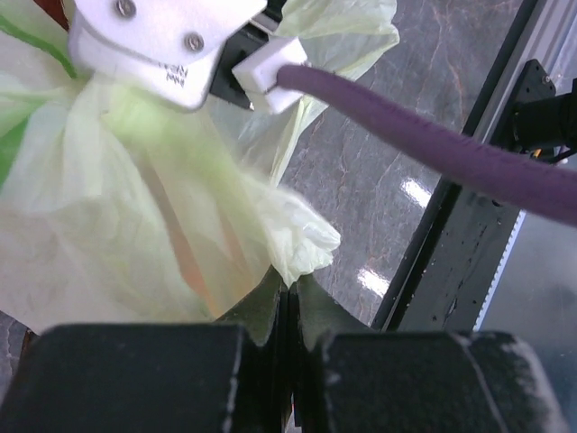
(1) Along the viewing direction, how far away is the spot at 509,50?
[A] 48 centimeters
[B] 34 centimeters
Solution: [A]
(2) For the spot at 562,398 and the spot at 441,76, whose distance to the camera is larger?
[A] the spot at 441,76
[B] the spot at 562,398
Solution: [B]
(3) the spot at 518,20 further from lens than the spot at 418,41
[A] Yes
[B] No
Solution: [A]
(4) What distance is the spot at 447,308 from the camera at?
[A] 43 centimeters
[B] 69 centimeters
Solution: [A]
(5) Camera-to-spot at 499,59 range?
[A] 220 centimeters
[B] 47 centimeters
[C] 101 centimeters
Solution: [B]
